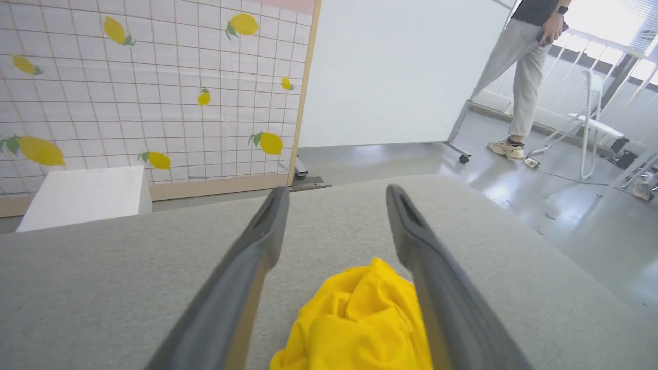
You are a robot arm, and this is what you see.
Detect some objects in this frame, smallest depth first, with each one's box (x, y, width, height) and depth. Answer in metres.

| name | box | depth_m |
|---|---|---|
| yellow cloth | [270, 258, 162, 112] | 0.219 |
| white box | [16, 166, 136, 66] | 0.574 |
| lemon print partition board | [0, 0, 314, 197] | 0.672 |
| whiteboard | [299, 0, 214, 147] | 1.148 |
| white folding chair | [528, 70, 96, 111] | 1.953 |

